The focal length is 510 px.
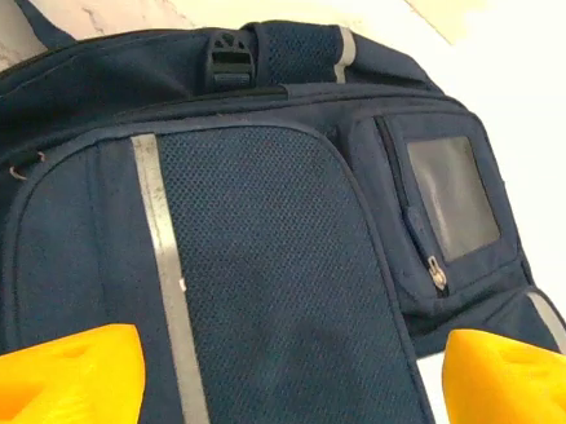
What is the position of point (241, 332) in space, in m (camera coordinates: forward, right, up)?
(0.192, -0.016, -0.045)

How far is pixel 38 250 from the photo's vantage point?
6.71 inches

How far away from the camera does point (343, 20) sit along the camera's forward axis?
40.1cm

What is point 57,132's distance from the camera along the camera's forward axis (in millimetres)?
196

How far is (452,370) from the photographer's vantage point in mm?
92

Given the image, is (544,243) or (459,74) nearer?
(459,74)

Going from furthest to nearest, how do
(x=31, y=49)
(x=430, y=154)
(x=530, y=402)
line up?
(x=430, y=154), (x=31, y=49), (x=530, y=402)

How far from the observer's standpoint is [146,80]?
22.4 centimetres

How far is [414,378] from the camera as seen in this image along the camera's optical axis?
224mm

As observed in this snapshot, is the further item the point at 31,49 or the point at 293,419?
the point at 31,49

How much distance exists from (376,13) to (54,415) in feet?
1.410

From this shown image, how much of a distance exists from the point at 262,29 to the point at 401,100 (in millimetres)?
100

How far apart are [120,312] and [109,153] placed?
0.058 metres

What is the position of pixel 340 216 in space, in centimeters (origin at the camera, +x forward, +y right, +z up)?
(22.8, 2.6, -0.2)

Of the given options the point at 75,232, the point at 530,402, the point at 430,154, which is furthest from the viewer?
the point at 430,154

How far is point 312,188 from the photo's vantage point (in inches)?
8.82

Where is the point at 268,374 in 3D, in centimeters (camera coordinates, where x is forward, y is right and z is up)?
(19.3, -0.6, -6.1)

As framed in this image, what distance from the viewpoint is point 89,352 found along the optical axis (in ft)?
0.262

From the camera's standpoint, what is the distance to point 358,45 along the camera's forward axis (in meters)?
0.330

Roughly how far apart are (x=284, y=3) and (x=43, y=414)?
34.7cm

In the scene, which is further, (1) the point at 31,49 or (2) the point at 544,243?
(2) the point at 544,243

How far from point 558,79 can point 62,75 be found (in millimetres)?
506

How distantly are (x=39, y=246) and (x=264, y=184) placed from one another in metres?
0.088
